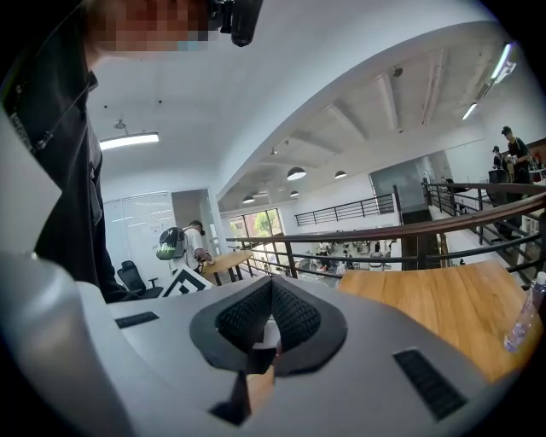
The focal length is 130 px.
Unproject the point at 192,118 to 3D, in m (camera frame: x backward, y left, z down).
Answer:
(-2.101, 1.736, -2.064)

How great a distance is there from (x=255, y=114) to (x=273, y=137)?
0.514 m

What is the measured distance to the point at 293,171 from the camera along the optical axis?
3.208 meters

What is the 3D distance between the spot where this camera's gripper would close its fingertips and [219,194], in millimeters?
3308

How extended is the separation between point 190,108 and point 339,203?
23.686 feet

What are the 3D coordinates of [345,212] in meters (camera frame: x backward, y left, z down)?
(-6.432, -3.853, -0.139)

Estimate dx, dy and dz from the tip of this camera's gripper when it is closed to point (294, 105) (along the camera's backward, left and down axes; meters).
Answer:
(-0.868, -0.202, -1.064)

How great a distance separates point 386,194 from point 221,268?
698.2cm

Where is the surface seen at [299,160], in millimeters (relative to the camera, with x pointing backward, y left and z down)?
(-5553, -1156, -2489)

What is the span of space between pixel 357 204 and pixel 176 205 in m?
7.397

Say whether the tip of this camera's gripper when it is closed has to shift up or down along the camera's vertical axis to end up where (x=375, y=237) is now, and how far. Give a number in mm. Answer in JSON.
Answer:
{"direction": "down", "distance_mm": 110}

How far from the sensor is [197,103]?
1823mm

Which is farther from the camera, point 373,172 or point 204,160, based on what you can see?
point 373,172

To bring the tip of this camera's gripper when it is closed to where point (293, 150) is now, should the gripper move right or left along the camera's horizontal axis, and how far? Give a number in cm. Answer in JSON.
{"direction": "right", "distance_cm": 77.2}

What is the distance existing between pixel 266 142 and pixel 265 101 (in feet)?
1.707

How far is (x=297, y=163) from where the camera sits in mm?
5677

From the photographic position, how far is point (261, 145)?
1490 mm

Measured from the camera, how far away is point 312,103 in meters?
0.904

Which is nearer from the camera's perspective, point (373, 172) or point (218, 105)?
point (218, 105)

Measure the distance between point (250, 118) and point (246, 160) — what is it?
2.017 ft

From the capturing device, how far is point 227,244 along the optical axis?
3101 mm

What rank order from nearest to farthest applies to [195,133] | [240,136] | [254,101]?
[254,101], [240,136], [195,133]

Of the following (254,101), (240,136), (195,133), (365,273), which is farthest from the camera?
(195,133)

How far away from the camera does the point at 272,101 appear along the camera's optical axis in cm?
118.7

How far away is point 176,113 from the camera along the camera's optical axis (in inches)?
71.64

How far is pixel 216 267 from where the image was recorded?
1719 mm

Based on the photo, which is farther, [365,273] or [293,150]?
[293,150]
